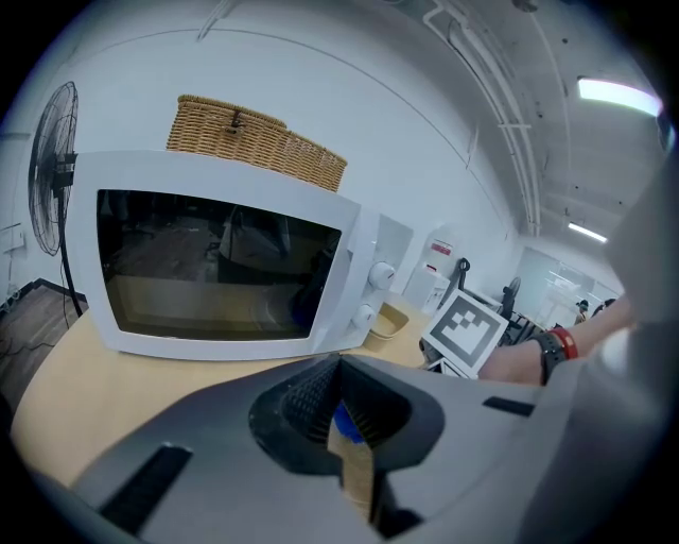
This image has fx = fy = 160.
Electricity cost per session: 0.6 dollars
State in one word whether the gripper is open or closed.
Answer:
Open
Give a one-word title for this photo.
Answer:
Microwave
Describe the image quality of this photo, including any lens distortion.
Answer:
The photo has strong fisheye distortion with dark, vignetted corners.
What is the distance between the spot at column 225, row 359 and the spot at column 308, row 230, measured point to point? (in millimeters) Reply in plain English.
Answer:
The real-world distance between the spot at column 225, row 359 and the spot at column 308, row 230 is approximately 211 mm.
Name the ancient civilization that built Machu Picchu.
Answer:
Machu Picchu was built by the Inca civilization.
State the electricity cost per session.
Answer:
0.6 dollars
